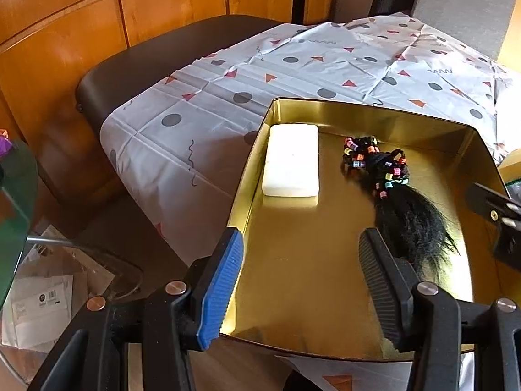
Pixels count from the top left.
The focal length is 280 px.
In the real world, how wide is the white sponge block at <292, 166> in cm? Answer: Just about 5.7 centimeters.
